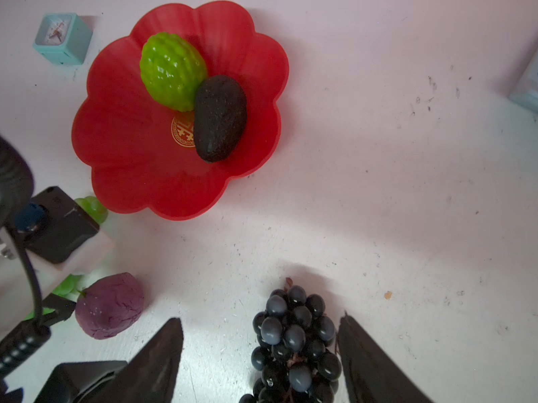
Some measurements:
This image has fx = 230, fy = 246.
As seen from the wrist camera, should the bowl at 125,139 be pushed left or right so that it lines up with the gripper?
Right
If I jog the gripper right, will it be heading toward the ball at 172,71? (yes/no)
No
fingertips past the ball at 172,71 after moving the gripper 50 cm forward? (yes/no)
Yes
